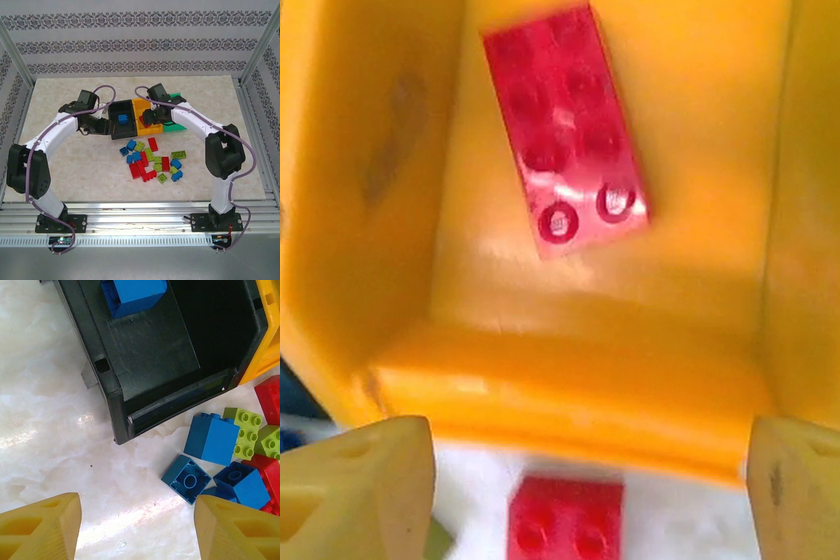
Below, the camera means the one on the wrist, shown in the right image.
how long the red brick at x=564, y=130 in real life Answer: 2.5in
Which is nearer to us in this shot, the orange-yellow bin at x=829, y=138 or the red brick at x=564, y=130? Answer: the orange-yellow bin
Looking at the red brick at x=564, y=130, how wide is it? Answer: 1.2in
